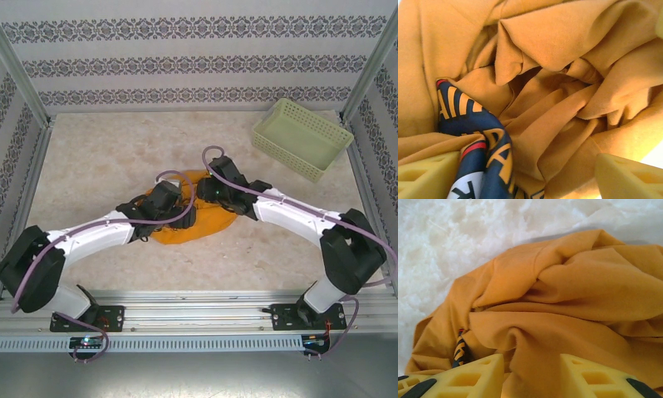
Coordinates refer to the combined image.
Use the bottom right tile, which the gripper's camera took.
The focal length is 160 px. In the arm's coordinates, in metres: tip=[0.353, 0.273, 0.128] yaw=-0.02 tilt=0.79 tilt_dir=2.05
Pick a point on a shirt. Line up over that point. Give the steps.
Shirt: pixel (584, 290)
Going straight down, the gripper lands at: (558, 353)
Error right in the image ≈ 0.025 m
Error up in the image ≈ 0.054 m
Image right, in the arm's axes = (cos(yaw), sin(yaw)) = (cos(-0.02), sin(-0.02)) = (1.000, -0.020)
Image up, in the arm's axes = (-sin(yaw), cos(yaw)) = (0.020, 1.000)
Move = error right · image right + error up · image up = 0.025 · (1.000, -0.020) + 0.054 · (0.020, 1.000) = (0.026, 0.053) m
New position = tip + move = (0.353, 0.273) + (0.026, 0.053) = (0.379, 0.326) m
Length of the move = √(0.026² + 0.053²) = 0.059 m
Lined up before the move (within 0.02 m)? 0.059 ≥ 0.02, so no
